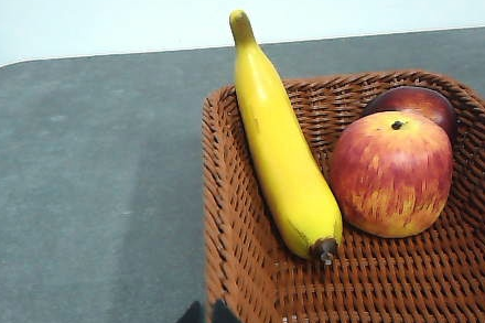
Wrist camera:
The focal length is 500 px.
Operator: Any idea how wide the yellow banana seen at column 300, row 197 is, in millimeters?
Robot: ~37 millimeters
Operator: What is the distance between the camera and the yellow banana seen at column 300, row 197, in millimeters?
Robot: ~281 millimeters
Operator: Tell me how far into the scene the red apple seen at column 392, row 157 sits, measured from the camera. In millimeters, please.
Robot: ~278 millimeters
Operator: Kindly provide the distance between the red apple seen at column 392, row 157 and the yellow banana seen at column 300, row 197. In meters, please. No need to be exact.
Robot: ~0.06 meters
